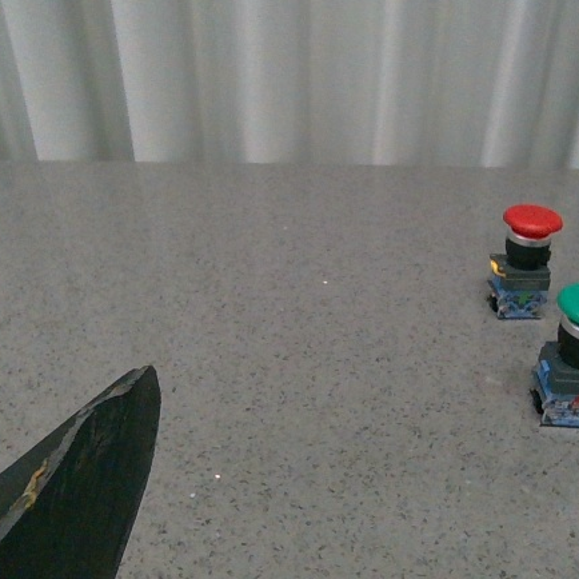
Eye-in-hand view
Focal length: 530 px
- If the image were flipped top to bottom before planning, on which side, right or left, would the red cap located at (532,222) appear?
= right
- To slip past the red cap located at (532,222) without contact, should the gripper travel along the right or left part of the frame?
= left
